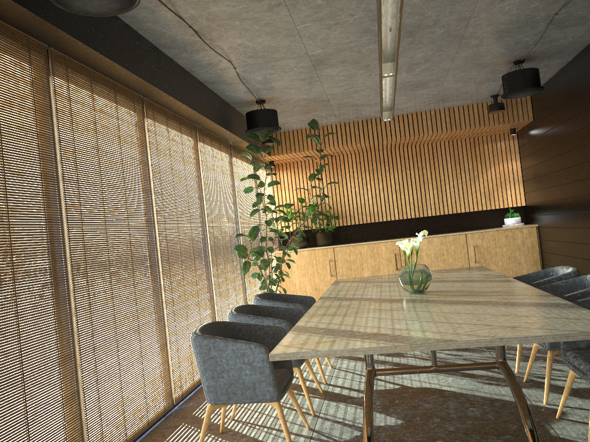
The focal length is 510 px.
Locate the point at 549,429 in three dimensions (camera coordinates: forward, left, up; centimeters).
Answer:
(362, -179, -147)

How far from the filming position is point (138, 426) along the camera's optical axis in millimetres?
4276

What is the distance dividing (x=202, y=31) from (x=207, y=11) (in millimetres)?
388

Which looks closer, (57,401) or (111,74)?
(57,401)

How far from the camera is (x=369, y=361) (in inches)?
134

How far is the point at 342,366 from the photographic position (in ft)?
19.4

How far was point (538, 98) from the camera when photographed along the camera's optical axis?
27.7ft

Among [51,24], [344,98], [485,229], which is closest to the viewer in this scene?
[51,24]

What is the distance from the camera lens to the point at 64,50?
3732mm

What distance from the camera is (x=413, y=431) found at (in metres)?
3.85

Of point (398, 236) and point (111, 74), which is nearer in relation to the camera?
point (111, 74)

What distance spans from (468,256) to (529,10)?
5274 millimetres

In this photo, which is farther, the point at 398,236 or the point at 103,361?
the point at 398,236

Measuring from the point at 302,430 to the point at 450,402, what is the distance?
129cm

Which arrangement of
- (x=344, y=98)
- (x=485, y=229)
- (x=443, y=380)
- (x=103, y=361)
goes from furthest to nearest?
(x=485, y=229) → (x=344, y=98) → (x=443, y=380) → (x=103, y=361)

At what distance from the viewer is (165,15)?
4300mm

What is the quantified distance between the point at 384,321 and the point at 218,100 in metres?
4.35

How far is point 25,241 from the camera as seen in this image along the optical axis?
10.4ft

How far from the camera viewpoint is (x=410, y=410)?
4.27 metres

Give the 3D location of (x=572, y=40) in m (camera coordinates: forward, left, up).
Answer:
(6.12, -3.30, 2.14)

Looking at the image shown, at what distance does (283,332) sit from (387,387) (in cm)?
144

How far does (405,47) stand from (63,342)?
4526mm

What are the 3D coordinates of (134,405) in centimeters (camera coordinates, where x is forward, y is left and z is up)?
(426, 133, -153)
